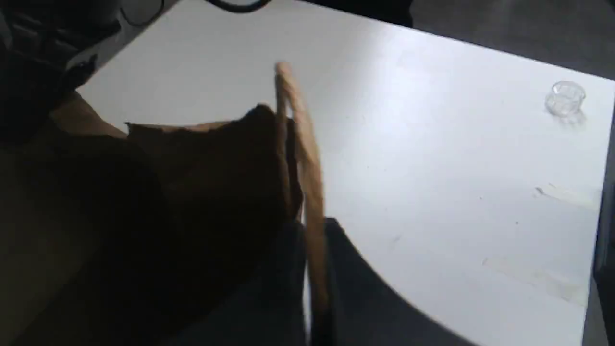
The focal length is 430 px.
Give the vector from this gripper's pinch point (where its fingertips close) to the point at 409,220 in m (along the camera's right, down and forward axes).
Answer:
(0.120, 0.054, 0.374)

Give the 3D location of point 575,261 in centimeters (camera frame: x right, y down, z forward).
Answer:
(28.5, 11.8, 45.5)

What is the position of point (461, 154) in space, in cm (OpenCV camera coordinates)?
(20.1, 0.8, 55.1)

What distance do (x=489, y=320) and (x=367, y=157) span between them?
0.739 ft

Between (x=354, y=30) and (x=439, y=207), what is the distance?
0.35m

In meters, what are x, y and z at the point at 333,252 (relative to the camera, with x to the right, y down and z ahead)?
(0.007, 0.023, 0.096)

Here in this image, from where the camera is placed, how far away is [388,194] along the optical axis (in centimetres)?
51.9

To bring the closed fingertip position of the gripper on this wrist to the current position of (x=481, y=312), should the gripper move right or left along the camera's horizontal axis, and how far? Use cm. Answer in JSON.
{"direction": "right", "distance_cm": 17.4}

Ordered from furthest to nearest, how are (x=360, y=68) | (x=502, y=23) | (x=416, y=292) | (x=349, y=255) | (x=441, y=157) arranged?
(x=502, y=23) > (x=360, y=68) > (x=441, y=157) > (x=416, y=292) > (x=349, y=255)

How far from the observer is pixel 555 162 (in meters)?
0.54

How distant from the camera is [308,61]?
2.228 feet

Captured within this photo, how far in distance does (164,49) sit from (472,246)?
21.78 inches

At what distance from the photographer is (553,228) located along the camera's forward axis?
480mm

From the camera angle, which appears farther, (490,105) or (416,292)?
(490,105)

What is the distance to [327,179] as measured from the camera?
21.17 inches

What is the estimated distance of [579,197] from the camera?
502 millimetres

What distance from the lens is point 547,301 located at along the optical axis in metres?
0.43

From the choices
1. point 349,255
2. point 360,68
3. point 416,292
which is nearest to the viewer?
point 349,255

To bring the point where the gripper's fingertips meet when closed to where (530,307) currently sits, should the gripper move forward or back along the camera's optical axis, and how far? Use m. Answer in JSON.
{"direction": "forward", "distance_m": 0.306}

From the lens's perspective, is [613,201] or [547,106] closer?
[613,201]

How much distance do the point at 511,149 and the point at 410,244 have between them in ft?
0.64

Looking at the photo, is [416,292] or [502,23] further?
[502,23]

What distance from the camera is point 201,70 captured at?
68.1 cm

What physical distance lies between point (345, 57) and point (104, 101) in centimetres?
37.2

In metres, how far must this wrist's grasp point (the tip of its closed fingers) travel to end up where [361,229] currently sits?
0.38

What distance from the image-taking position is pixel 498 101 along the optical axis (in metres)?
0.60

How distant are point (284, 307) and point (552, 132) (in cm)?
59.1
